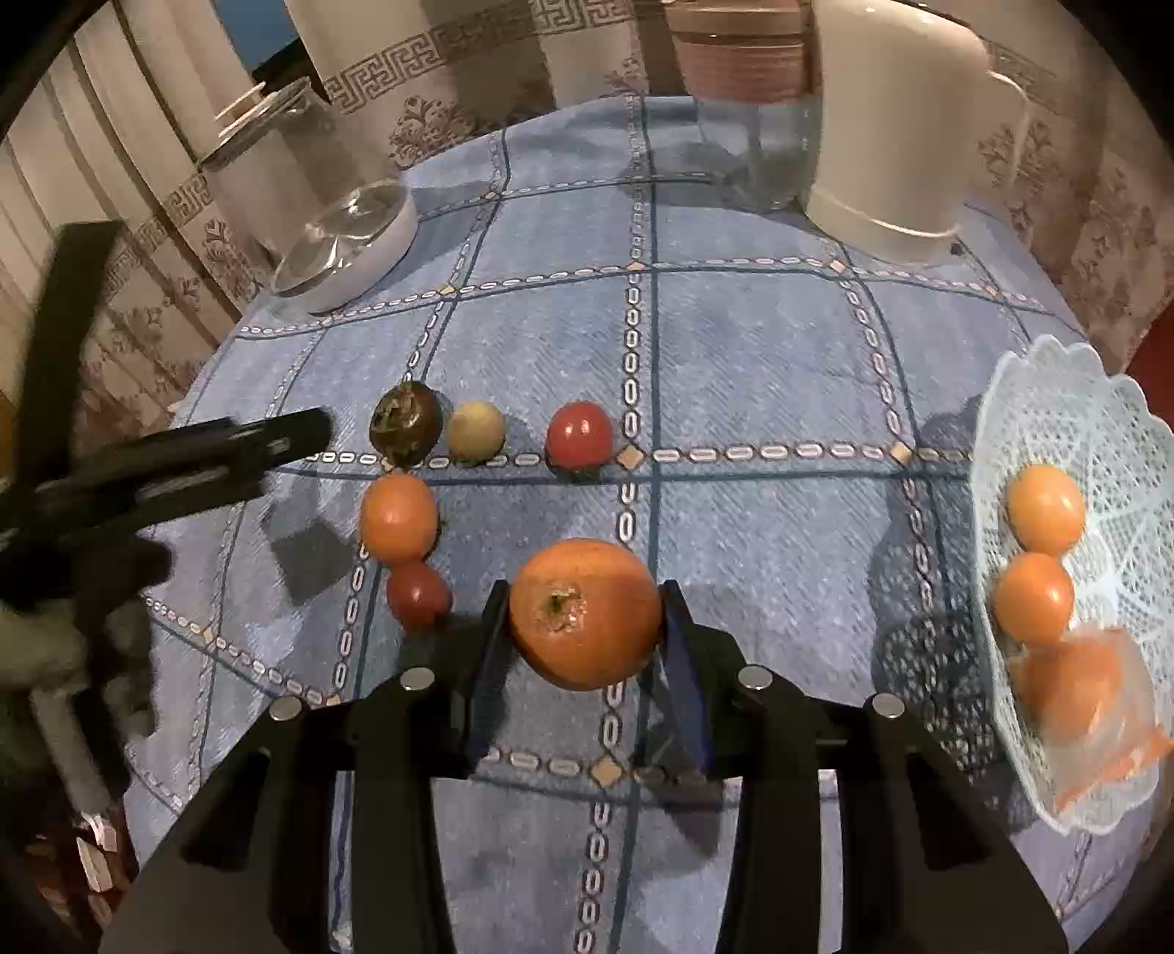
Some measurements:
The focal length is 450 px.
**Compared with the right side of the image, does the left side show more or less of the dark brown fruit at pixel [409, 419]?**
more

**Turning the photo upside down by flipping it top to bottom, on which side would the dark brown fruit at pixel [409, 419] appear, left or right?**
left

